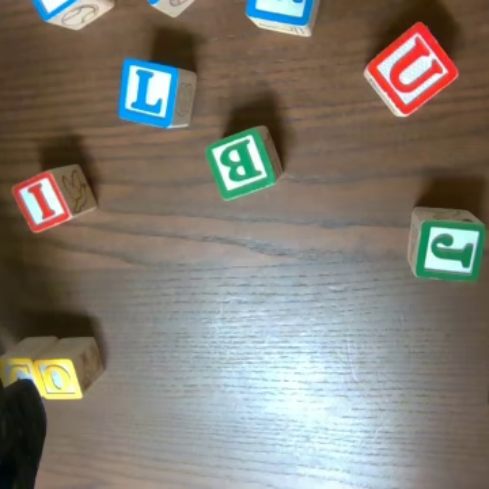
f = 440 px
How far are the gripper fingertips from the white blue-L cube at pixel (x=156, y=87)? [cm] 17.7
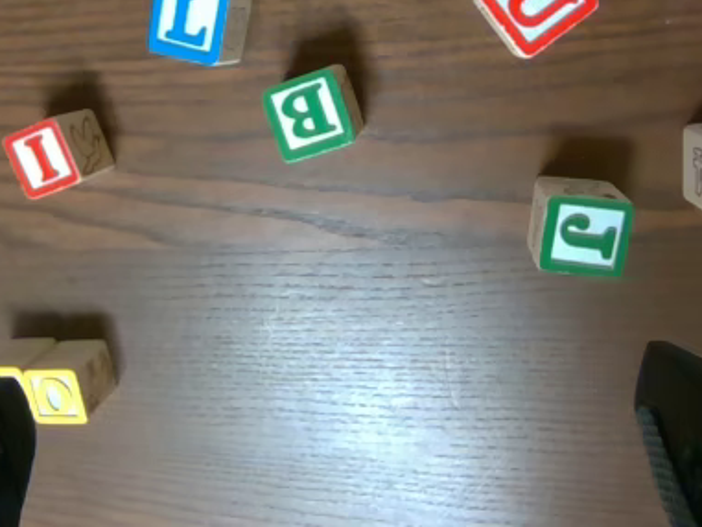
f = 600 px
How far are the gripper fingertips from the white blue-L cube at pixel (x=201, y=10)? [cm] 17.4
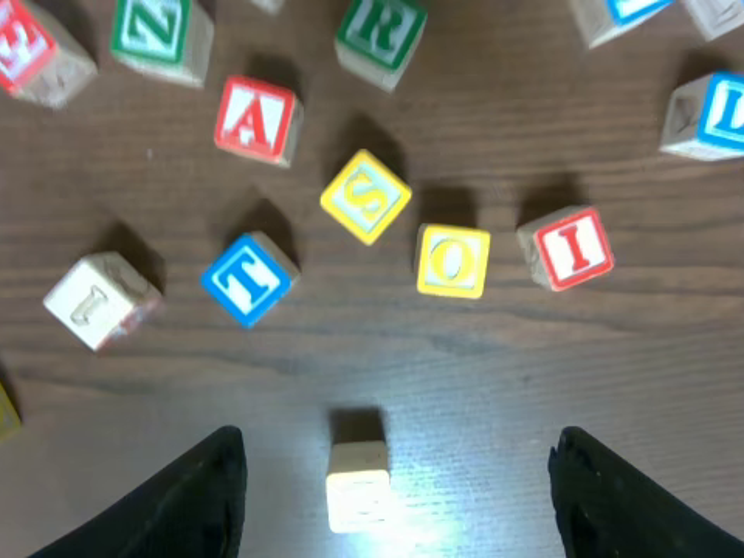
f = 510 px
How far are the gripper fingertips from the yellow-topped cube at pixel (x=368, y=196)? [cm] 14.2
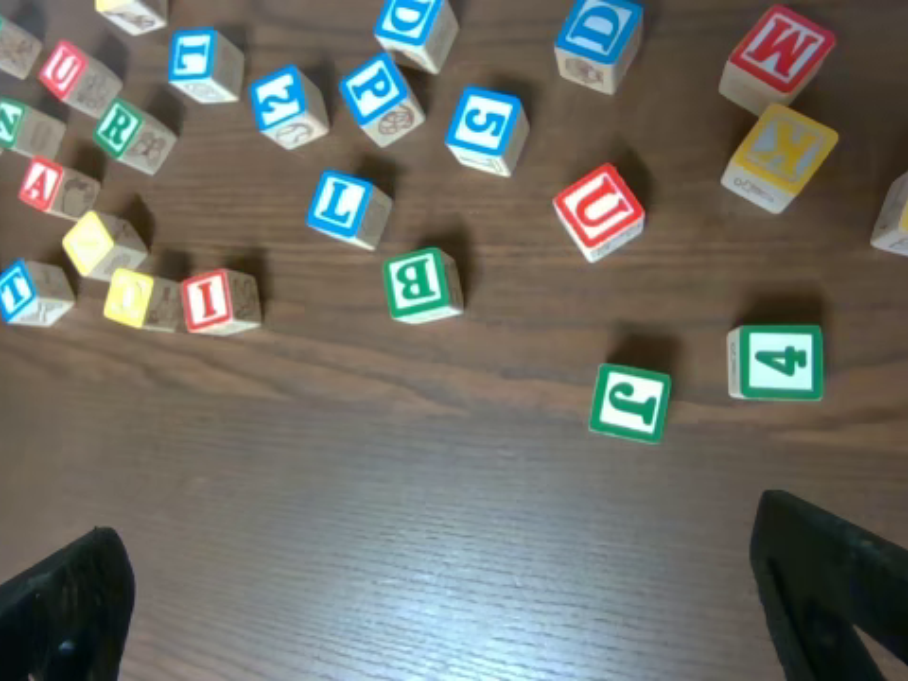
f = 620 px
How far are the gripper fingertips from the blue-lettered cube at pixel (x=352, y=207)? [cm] 24.2
